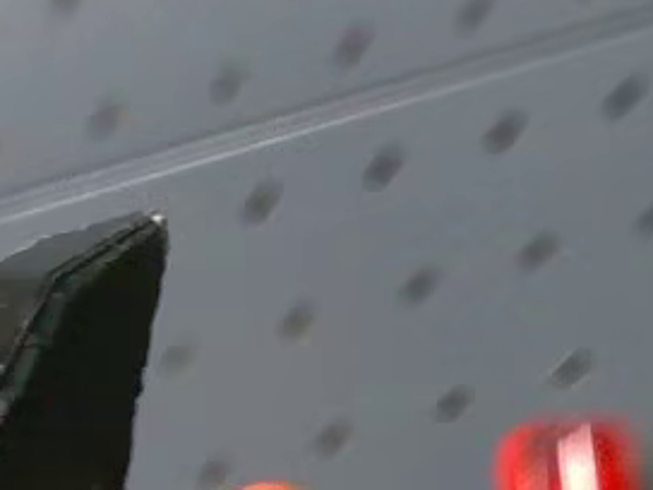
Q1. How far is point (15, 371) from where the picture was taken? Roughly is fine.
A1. 0.07 meters.

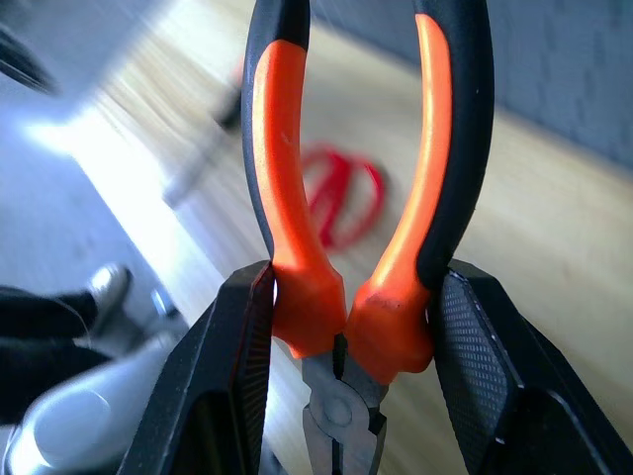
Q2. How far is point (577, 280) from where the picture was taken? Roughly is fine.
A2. 0.23 meters.

